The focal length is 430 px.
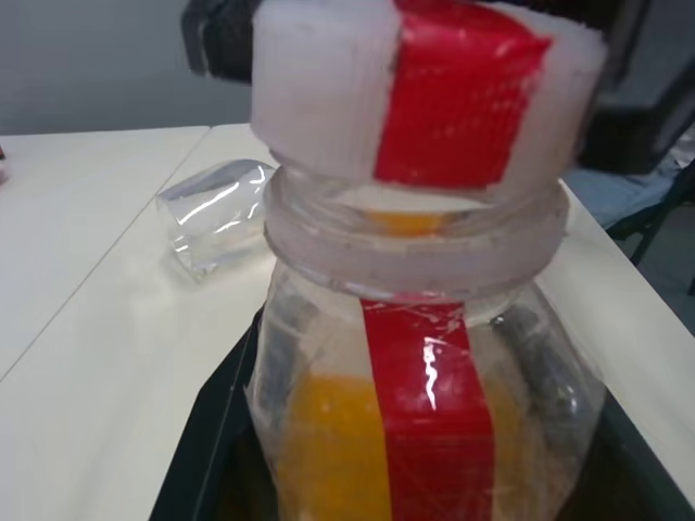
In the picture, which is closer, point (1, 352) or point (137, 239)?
point (1, 352)

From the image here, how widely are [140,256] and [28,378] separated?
12.2 centimetres

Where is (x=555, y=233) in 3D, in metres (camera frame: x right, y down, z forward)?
(0.036, -0.005, 0.074)

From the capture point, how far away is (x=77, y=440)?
0.699 ft

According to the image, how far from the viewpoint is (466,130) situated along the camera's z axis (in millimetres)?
68

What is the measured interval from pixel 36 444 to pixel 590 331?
307 mm

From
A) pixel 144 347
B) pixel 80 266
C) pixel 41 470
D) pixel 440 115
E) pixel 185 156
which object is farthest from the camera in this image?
pixel 185 156

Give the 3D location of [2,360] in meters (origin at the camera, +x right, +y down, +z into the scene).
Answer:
(-0.213, 0.061, 0.261)

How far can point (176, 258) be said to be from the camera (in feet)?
1.109

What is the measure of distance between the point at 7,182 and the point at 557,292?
23.10 inches

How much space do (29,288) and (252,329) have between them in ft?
1.096

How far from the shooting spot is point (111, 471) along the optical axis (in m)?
0.198

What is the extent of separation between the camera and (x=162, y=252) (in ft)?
1.138

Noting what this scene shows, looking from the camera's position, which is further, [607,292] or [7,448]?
[607,292]

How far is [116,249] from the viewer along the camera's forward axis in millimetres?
357

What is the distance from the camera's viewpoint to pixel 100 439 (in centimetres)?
21.3

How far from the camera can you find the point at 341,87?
0.226ft

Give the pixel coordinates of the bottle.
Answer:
[425, 391]
